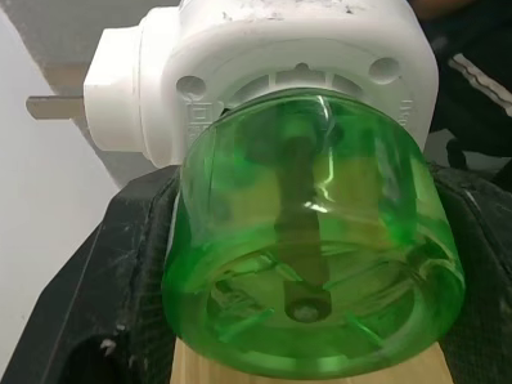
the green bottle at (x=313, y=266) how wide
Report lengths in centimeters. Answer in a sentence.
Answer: For the green bottle at (x=313, y=266), the width is 3.8 centimeters.
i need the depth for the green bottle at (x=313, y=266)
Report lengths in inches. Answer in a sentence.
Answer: Looking through the camera, the green bottle at (x=313, y=266) is about 2.6 inches away.
